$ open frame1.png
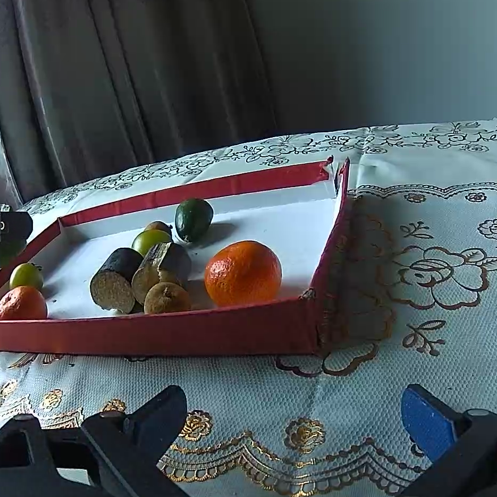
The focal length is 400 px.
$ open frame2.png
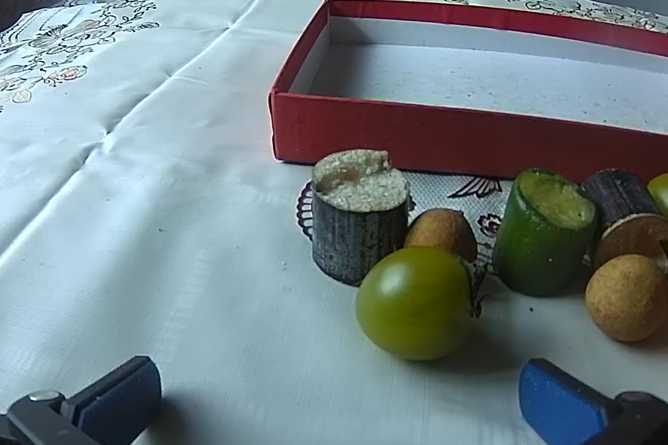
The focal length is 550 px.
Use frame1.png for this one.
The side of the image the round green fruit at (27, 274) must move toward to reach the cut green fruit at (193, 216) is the right.
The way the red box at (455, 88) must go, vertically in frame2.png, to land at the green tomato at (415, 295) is down.
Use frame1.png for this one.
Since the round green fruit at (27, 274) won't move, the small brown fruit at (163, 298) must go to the left in the image to meet it.
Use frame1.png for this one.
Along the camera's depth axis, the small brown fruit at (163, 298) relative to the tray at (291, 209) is closer.
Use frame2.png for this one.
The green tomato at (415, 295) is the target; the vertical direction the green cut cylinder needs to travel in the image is down.
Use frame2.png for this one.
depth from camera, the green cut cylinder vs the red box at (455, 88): closer
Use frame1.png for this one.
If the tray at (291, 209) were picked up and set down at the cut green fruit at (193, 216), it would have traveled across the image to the left.
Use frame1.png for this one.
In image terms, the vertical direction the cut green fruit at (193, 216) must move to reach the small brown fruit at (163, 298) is down.
